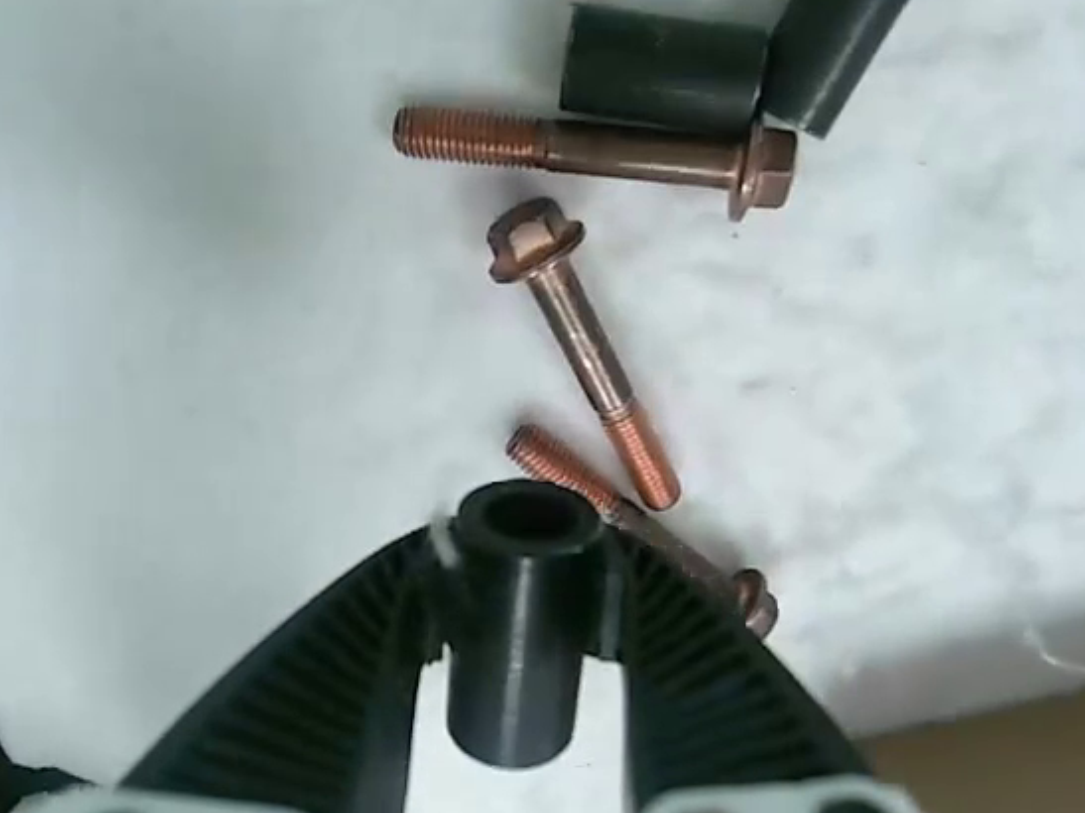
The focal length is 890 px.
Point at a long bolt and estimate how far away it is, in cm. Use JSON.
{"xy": [534, 449], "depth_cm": 19.3}
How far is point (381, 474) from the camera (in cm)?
20.8
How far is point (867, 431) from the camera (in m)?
0.195
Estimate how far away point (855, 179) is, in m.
0.171
